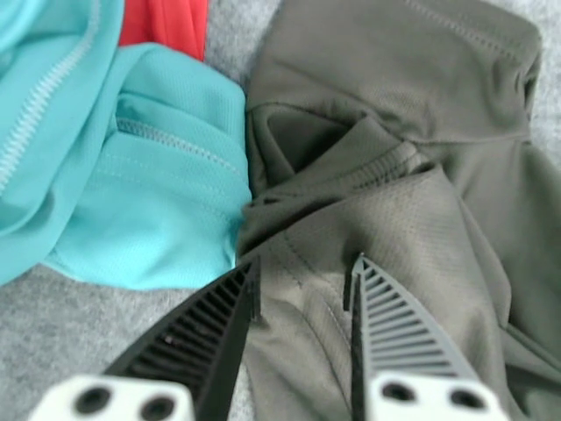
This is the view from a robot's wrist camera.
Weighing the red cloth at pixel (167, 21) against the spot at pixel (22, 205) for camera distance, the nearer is the spot at pixel (22, 205).
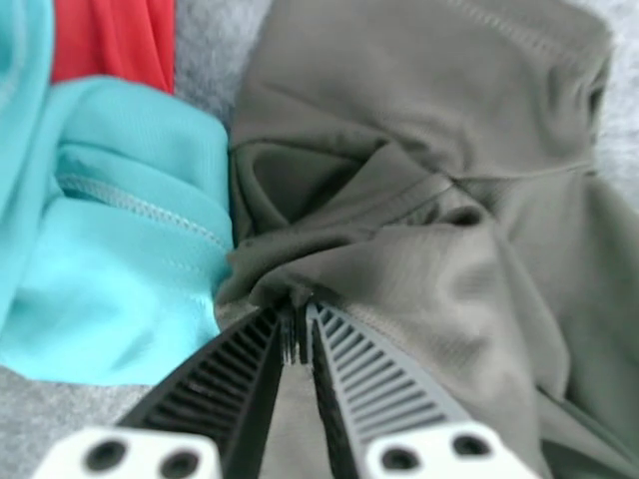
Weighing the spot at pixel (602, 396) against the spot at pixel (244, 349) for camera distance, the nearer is the spot at pixel (244, 349).
